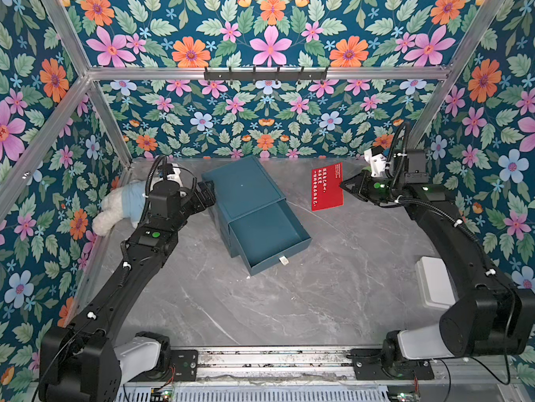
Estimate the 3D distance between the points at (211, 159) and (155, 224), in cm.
67.8
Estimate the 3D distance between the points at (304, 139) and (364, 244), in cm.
47.3
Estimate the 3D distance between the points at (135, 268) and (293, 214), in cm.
43.8
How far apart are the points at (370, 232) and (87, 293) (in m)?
0.943
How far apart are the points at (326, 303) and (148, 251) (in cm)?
56.7
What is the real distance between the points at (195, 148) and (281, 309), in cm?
71.5
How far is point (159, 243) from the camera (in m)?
0.568
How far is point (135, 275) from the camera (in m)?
0.507
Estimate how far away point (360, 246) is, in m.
0.973
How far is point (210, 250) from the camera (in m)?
0.962
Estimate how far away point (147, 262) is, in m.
0.533
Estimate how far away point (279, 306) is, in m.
0.852
